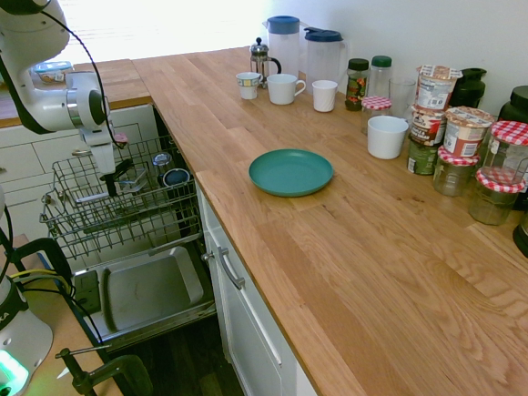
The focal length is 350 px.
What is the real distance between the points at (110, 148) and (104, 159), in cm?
3.3
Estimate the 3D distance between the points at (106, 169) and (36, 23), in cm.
40.2
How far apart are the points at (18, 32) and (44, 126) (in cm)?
26.5
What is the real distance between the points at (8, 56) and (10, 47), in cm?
2.7
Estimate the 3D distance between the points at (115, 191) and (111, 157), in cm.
16.1
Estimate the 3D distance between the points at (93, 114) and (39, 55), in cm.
18.9
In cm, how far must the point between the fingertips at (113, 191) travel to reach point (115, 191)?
1.1
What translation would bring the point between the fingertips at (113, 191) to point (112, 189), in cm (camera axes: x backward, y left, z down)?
1.4, -0.4, -0.6
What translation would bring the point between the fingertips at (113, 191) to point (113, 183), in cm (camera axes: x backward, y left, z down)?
2.2, -1.1, -2.5
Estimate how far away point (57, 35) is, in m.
0.655
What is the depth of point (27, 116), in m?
0.792
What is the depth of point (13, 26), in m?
0.606
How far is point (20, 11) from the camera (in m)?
0.505
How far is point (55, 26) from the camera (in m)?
0.641
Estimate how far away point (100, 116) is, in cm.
85.4
